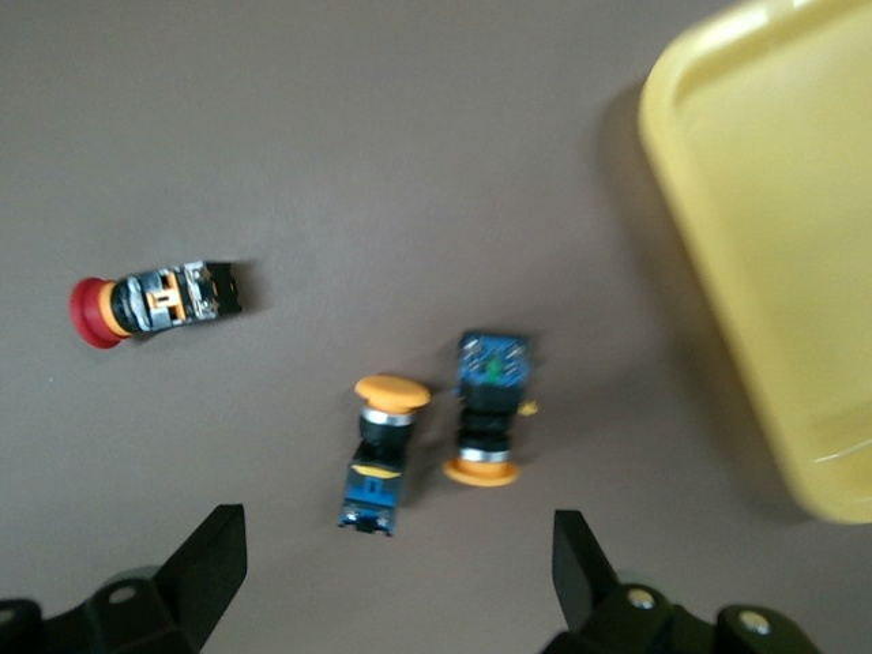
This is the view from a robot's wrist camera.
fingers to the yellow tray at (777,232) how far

25.1 centimeters

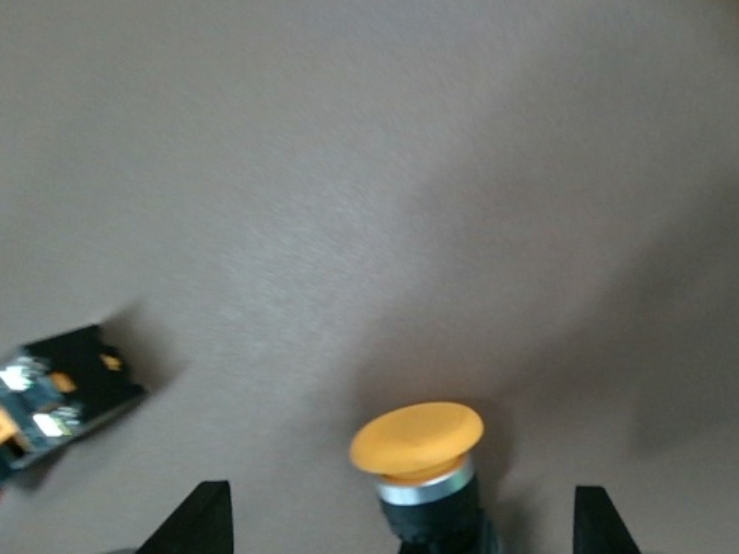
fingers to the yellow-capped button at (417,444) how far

1.6 centimeters

